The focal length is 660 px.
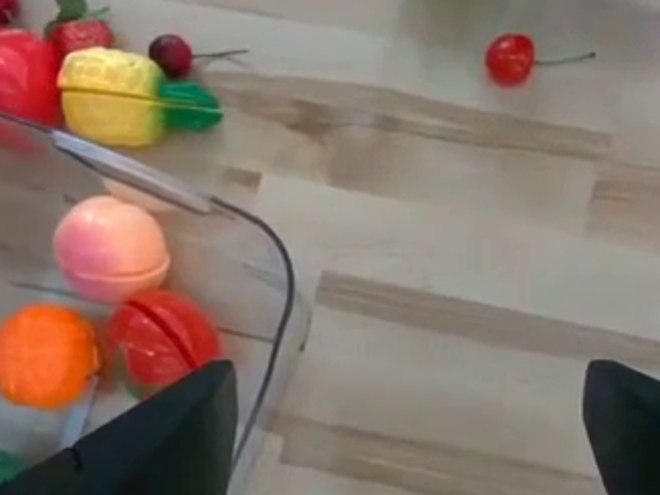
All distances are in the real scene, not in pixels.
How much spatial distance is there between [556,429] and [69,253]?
250mm

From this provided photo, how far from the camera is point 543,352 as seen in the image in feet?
1.059

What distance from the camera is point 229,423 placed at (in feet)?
0.320

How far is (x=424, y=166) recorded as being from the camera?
0.347m

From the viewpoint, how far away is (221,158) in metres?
0.363

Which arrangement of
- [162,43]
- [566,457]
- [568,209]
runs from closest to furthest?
[566,457]
[568,209]
[162,43]

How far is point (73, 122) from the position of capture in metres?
0.348

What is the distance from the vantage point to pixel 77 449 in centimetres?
7.3

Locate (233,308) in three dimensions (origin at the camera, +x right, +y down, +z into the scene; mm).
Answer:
(-50, 32, 347)

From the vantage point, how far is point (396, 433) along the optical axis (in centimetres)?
32.5

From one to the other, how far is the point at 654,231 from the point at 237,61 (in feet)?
0.790

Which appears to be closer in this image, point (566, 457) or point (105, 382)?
point (566, 457)

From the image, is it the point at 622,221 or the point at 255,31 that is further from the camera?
the point at 255,31

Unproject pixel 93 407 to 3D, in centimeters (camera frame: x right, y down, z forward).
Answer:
(-12.3, 8.4, 34.7)

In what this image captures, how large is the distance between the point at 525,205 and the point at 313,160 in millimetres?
114

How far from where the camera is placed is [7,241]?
37.0 centimetres

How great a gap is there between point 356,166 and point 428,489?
6.69 inches

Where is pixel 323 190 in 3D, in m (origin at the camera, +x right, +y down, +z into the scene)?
(-0.003, -0.030, 0.352)

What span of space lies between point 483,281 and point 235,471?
0.523ft

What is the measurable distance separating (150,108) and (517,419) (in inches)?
9.43

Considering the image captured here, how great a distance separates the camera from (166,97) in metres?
0.338

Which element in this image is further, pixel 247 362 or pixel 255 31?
pixel 255 31

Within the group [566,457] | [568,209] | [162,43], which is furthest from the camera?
[162,43]
